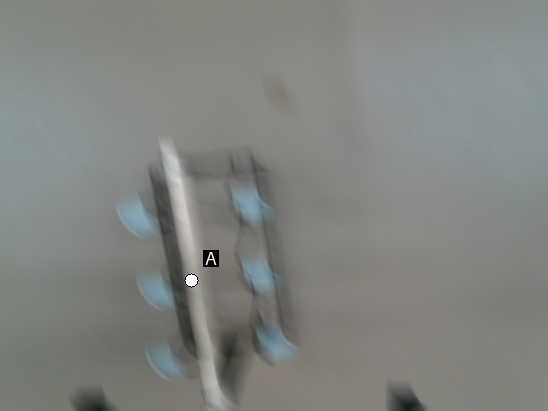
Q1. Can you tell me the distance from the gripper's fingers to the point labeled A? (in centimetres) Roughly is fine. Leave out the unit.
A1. 27

